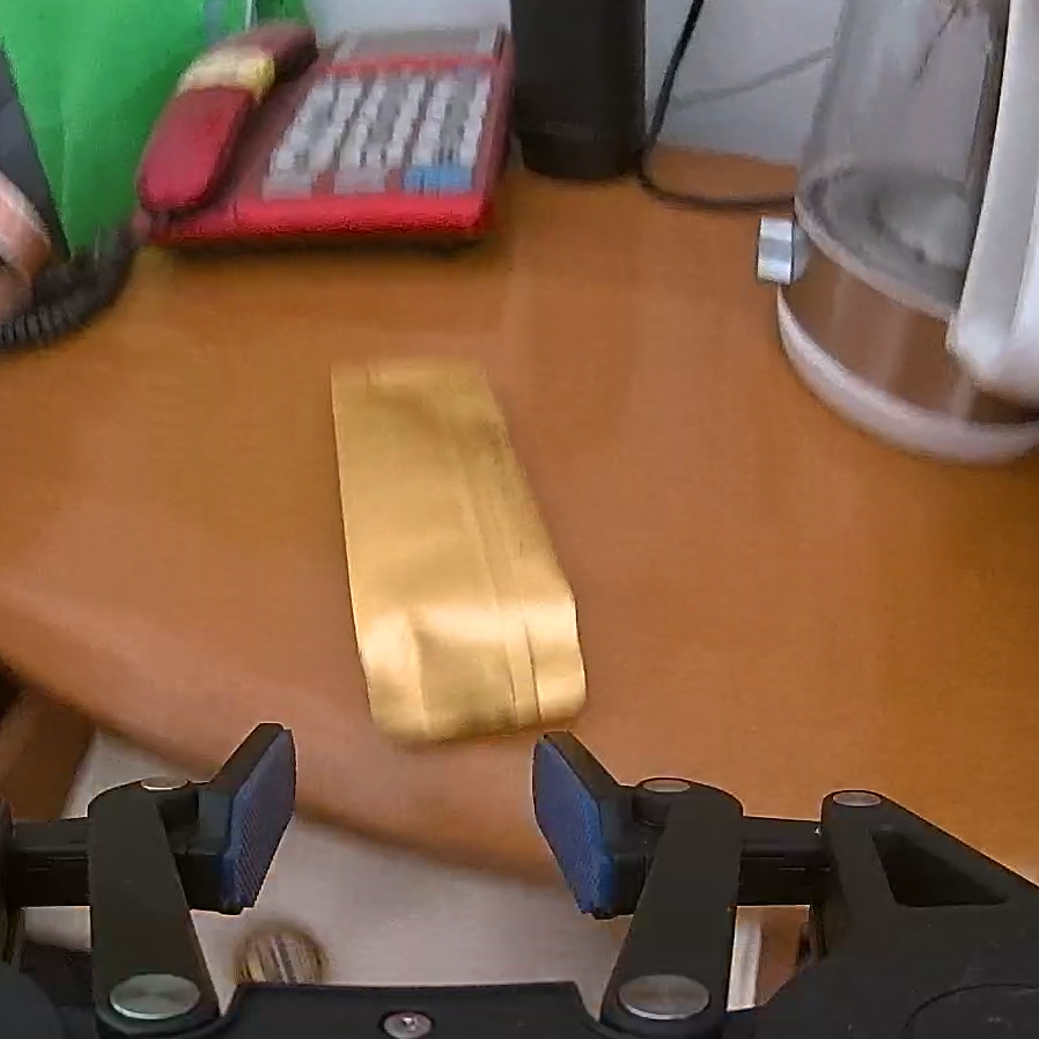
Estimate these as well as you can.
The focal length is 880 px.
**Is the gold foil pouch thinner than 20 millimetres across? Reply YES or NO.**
NO

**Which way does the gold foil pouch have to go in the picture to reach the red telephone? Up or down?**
up

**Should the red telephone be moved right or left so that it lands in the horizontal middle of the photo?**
right

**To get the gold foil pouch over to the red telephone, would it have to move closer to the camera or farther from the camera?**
farther

